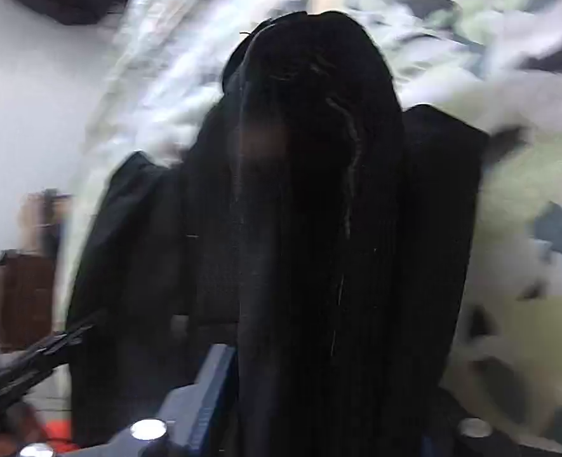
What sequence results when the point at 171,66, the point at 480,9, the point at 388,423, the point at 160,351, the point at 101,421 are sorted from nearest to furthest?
the point at 388,423 < the point at 480,9 < the point at 160,351 < the point at 101,421 < the point at 171,66

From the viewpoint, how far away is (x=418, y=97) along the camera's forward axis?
16.4 centimetres

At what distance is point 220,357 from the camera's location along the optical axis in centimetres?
10.4

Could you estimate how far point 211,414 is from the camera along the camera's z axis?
0.081 meters

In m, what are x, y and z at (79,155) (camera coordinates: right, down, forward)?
(-1.166, -0.433, 2.020)

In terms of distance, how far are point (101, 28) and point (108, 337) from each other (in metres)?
2.684

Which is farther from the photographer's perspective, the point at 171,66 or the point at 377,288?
the point at 171,66

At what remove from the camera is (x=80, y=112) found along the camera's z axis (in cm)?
206.1

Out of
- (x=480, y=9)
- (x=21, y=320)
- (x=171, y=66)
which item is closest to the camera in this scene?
(x=480, y=9)

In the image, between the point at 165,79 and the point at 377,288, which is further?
the point at 165,79

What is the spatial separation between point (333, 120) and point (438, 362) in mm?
65

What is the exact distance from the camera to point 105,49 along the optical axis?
223.7 centimetres

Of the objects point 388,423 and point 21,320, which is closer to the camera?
point 388,423

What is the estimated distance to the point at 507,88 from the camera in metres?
0.130

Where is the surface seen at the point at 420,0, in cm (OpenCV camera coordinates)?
(7.6, -13.0, 18.4)

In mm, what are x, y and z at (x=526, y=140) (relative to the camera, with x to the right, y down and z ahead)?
(89, -34, 120)

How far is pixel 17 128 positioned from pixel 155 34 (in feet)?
5.602

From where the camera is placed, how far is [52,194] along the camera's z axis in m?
1.648

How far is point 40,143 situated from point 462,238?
2.324 meters

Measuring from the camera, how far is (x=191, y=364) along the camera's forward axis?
165 millimetres

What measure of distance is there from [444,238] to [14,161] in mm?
2278

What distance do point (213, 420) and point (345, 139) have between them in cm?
7.4

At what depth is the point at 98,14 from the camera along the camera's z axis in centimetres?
209.7
